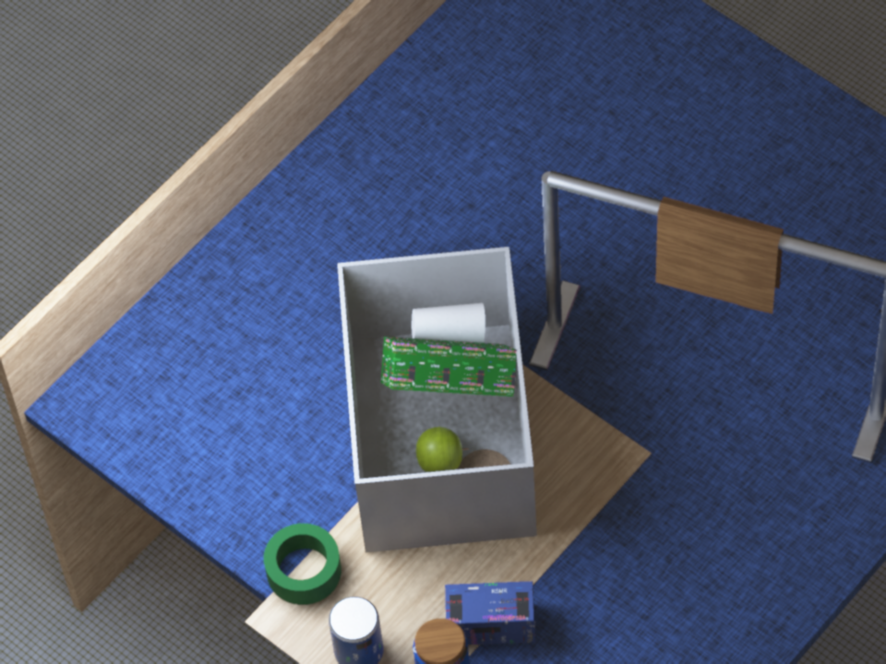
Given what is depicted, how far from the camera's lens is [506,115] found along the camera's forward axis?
5.373 meters

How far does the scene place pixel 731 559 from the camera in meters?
4.938

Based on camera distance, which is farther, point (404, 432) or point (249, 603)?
point (249, 603)

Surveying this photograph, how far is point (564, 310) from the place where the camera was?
516.3cm

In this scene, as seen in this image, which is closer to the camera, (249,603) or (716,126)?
(716,126)

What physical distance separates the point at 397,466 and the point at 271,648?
0.741 metres

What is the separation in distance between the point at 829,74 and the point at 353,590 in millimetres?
1779

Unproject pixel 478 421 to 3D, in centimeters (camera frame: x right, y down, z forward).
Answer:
(5.5, 13.9, 507.5)

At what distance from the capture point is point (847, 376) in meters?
5.091

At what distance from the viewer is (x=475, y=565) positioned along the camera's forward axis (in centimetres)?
495.1

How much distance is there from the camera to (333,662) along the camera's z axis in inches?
192.09

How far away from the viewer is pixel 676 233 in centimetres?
478.0

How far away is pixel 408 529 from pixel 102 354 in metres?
0.605

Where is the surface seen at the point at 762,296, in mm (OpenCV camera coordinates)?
(469, -52, 4837)

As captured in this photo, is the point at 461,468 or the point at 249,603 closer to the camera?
the point at 461,468

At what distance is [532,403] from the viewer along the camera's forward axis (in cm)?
509.1

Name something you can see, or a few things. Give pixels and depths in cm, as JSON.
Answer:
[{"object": "can", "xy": [355, 632], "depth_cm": 478.1}]

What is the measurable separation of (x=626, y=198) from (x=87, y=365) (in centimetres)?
94.8
